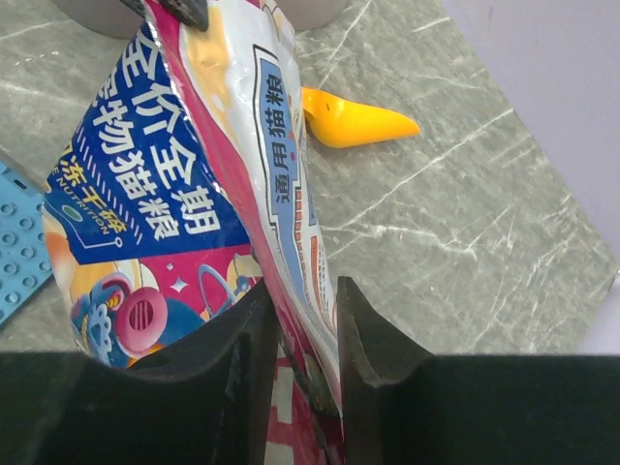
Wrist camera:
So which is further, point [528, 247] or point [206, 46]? point [528, 247]
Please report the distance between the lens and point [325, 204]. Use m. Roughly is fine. approx. 0.45m
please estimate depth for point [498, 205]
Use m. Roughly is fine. approx. 0.55m
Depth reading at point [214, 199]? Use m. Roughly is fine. approx. 0.16m
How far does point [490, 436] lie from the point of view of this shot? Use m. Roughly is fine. approx. 0.03m
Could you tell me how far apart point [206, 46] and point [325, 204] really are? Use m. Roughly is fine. approx. 0.33m
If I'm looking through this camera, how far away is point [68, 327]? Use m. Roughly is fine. approx. 0.36m
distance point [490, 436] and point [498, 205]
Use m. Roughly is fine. approx. 0.57m
